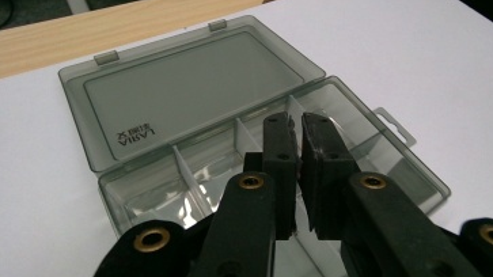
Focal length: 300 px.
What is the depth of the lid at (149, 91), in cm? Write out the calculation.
Real size ≈ 20.2 cm
Edges: (76, 123), (279, 37)
Apparent size = √((279 − 76)² + (123 − 37)²) = 220 px
Depth = focal length × real size ÷ apparent size = 300 × 20.2 ÷ 220 = 27.5 cm
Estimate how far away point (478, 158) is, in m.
0.278
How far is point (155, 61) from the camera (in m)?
0.281
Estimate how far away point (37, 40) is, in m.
0.305
